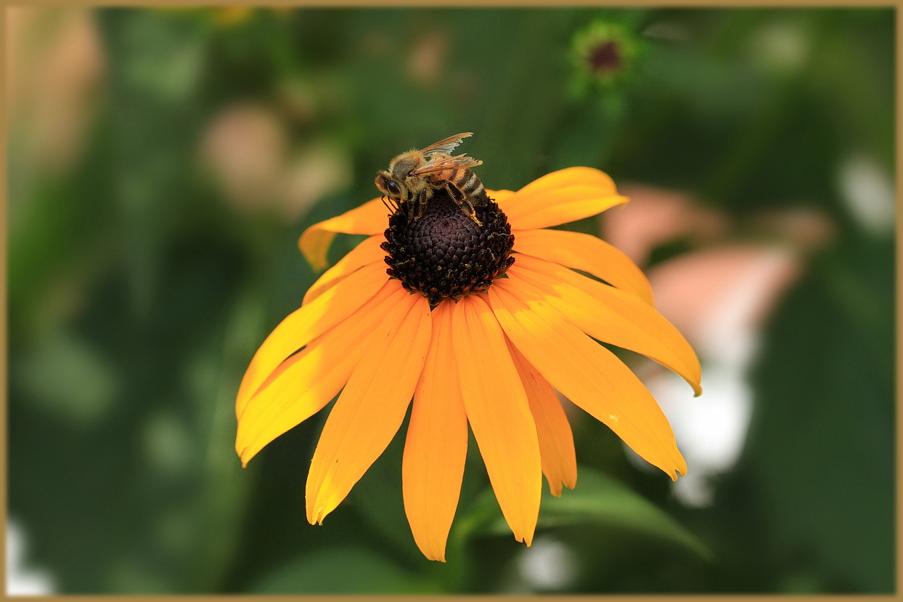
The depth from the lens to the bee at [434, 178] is 122 mm.
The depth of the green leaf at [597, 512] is 124 mm.
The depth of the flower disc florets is 118 mm.
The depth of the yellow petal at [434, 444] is 111 mm.
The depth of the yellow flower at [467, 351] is 115 mm.
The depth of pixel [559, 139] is 157 mm.
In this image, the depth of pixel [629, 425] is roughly 110 mm.
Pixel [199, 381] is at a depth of 183 mm.
